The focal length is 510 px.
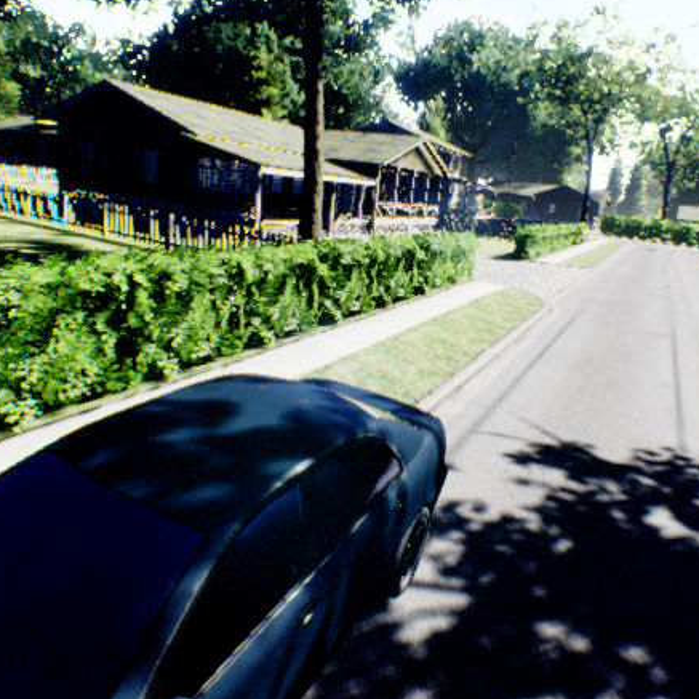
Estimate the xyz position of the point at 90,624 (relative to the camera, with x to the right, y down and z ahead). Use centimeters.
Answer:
(-102, 109, 235)

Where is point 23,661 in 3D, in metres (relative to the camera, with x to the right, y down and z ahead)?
(-1.23, 1.18, 2.29)

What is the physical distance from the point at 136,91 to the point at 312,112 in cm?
1591

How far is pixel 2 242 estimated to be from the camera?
17.7 metres

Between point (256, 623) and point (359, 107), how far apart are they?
222ft

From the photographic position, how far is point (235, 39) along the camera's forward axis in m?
57.3

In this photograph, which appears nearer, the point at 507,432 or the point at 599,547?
the point at 599,547

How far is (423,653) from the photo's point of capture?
152 inches

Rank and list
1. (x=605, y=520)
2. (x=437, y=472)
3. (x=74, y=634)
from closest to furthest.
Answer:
(x=74, y=634)
(x=437, y=472)
(x=605, y=520)

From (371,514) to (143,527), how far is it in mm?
1448

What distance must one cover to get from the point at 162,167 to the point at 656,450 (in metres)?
25.9

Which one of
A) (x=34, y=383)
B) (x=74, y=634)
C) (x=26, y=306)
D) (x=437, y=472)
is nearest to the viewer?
(x=74, y=634)

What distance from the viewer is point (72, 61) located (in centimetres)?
7921

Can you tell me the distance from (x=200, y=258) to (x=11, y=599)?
5.95 m

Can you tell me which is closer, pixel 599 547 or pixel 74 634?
pixel 74 634

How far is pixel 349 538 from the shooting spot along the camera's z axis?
10.9 ft

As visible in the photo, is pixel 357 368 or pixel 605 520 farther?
pixel 357 368

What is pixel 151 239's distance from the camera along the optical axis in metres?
19.7

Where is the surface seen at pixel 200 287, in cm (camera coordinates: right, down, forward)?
(-221, -99, 805)

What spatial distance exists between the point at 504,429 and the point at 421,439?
337cm

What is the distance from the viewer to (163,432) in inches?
128

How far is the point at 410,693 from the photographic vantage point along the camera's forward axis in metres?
3.57

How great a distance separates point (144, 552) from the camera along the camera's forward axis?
256cm
